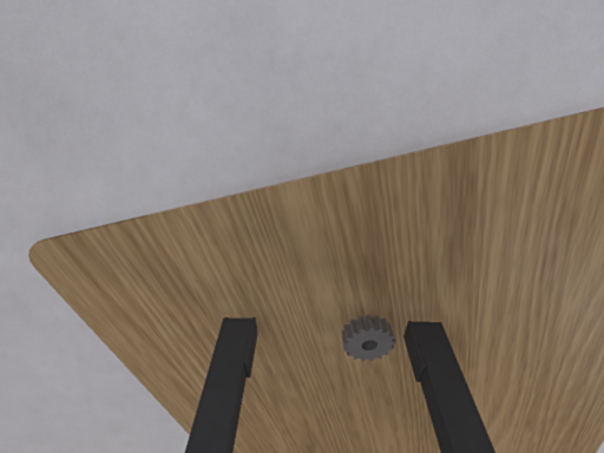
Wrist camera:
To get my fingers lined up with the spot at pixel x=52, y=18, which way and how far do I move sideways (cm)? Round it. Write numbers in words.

Eight centimetres to the left

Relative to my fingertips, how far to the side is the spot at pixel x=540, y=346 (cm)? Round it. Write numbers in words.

Eleven centimetres to the right

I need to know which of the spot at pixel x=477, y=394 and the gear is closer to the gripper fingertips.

The gear

